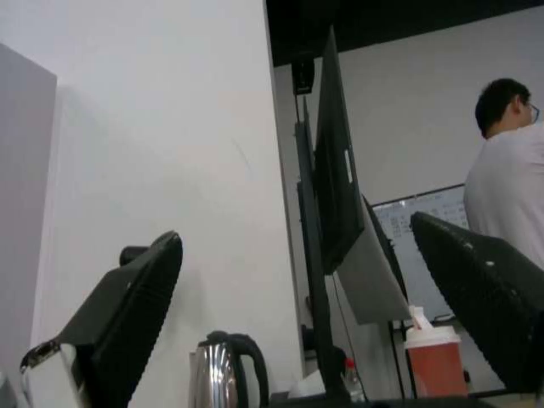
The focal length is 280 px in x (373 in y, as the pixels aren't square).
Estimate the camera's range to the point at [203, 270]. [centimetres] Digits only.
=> 90
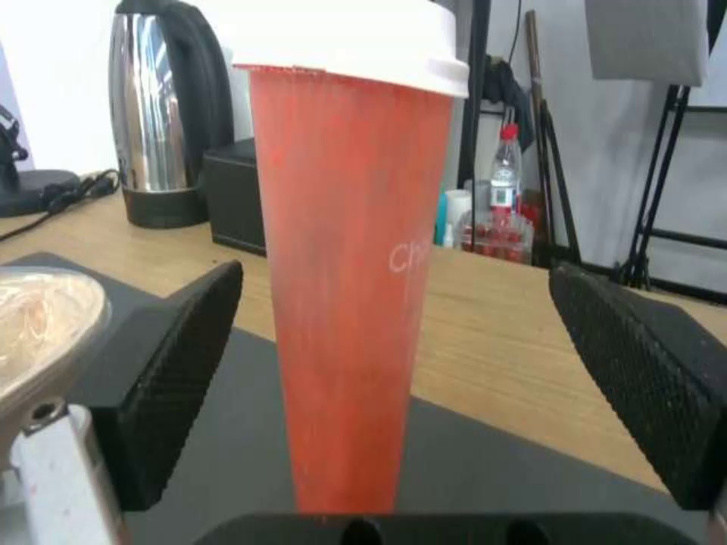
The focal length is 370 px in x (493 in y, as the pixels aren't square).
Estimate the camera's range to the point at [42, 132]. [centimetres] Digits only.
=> 87
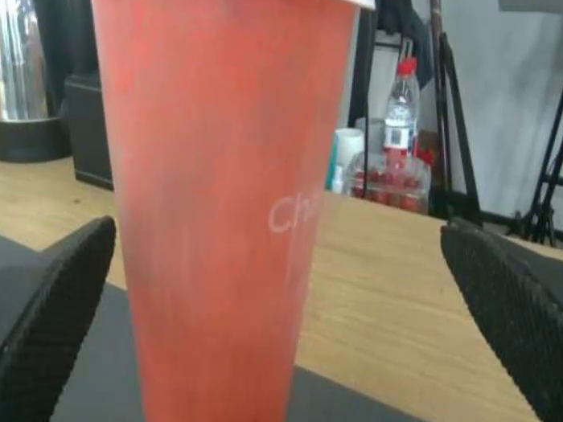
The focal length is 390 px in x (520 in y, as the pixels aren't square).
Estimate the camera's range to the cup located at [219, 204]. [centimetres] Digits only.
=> 11
